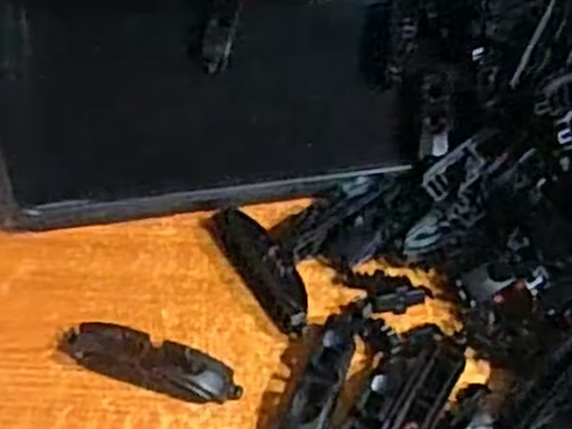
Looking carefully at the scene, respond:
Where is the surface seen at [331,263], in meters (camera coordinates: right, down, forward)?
(0.024, 0.025, 0.454)

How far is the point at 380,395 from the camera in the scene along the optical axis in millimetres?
393

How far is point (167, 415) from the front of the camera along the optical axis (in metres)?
0.399

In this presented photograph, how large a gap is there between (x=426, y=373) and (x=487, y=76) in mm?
194

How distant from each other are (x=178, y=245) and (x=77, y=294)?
0.057m

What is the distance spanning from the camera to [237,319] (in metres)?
0.433

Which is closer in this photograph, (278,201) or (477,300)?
(477,300)

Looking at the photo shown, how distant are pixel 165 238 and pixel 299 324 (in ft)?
0.297

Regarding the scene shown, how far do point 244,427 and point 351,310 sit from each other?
7.8 cm

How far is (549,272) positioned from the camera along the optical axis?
1.405 ft

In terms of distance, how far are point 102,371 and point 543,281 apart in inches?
8.49

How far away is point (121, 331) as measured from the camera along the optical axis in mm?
406

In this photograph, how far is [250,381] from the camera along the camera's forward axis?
0.412 metres

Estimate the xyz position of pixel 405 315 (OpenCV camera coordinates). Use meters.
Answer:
(0.060, 0.051, 0.441)

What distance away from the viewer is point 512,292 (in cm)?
43.4

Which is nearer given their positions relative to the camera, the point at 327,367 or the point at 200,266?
the point at 327,367

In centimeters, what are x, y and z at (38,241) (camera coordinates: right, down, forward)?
(-12.7, 1.4, 45.4)

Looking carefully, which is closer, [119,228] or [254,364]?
[254,364]

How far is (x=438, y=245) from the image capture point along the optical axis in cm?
45.2

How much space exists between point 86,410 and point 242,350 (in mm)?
76

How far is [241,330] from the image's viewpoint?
42.9 cm
